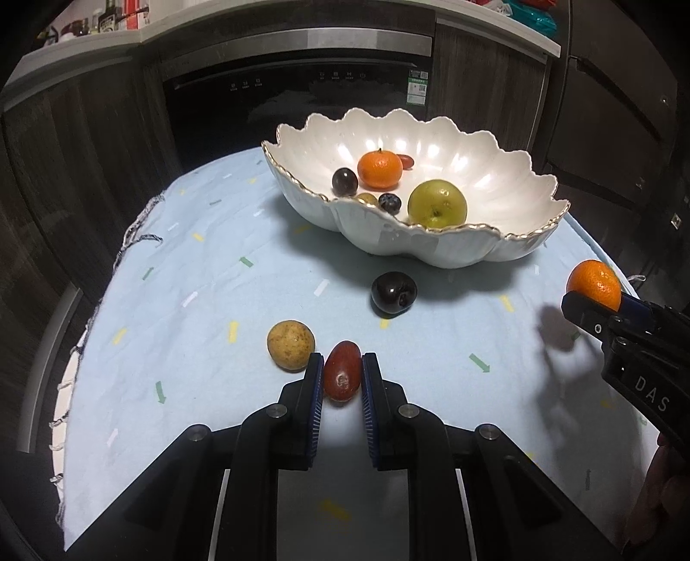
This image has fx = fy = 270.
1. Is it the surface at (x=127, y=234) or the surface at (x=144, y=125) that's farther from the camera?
That would be the surface at (x=144, y=125).
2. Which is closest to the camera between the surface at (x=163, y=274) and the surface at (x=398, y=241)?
The surface at (x=398, y=241), I think.
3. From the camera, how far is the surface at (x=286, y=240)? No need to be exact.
The camera is 209 millimetres from the surface at (x=286, y=240).
